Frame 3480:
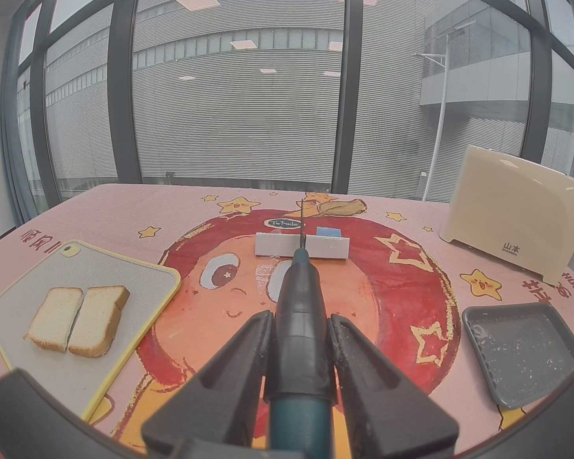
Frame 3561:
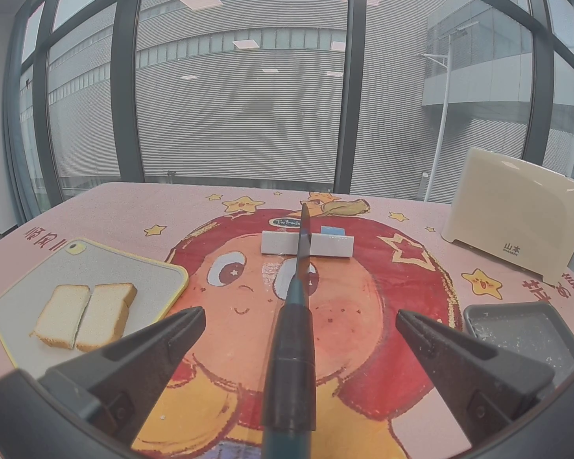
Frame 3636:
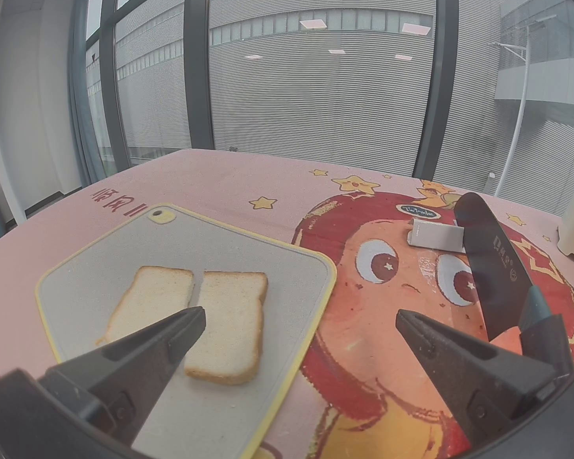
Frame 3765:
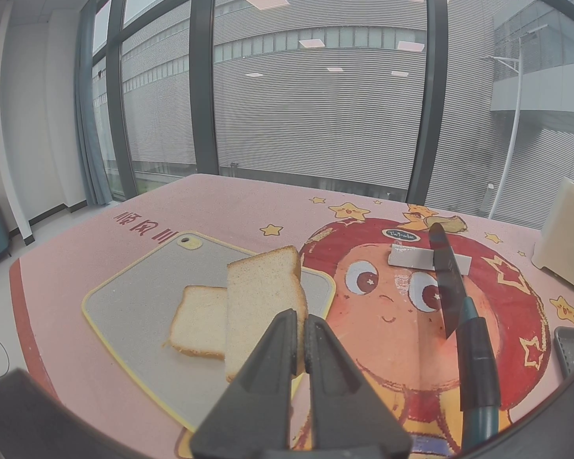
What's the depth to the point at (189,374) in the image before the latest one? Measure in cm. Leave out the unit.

9.6

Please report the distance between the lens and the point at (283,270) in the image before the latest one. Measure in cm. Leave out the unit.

17.2

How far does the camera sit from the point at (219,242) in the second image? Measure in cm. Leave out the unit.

28.4

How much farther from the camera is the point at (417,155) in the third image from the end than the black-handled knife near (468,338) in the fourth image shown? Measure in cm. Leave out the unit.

93.4

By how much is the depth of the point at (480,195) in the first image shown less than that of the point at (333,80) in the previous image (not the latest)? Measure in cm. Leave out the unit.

70.7

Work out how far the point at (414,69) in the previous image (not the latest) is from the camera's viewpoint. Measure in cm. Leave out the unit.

72.9

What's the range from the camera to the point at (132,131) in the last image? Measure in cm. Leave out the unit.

183.4

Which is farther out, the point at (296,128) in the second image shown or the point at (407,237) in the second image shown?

point at (296,128) in the second image shown

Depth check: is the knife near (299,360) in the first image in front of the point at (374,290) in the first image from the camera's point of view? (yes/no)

yes

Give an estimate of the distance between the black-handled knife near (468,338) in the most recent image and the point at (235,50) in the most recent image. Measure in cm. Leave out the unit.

169.0

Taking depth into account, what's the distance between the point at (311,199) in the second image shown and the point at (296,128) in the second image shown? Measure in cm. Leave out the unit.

84.8

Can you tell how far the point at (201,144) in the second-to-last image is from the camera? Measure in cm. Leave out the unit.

136.1

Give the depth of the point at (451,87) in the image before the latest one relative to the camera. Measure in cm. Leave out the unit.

60.1

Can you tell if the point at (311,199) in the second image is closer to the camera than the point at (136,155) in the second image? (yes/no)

yes

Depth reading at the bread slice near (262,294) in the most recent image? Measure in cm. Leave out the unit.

11.2

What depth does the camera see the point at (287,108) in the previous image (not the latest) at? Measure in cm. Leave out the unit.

112.4

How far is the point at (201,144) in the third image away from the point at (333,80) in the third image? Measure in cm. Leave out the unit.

100.5

